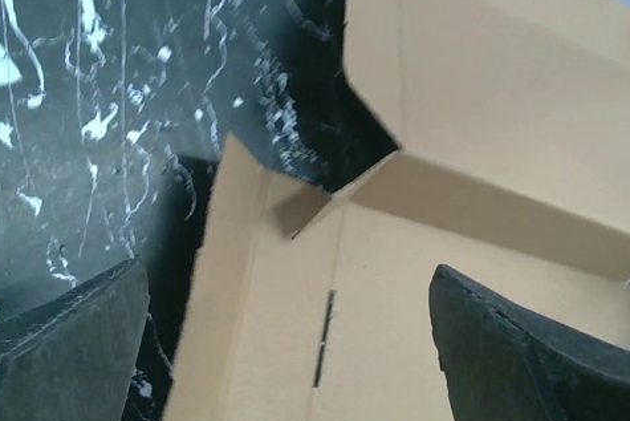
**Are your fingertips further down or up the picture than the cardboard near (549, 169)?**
The fingertips are further down in the picture.

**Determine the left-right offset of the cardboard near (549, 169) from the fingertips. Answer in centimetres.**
Measured sideways from the fingers, the position of the cardboard near (549, 169) is 17.5 cm right.

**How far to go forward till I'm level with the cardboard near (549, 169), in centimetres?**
In the gripper's forward direction, the gap from the tips to the cardboard near (549, 169) measures 16.6 cm.

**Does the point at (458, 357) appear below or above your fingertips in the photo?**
In the photo, the point at (458, 357) is below the fingertips.

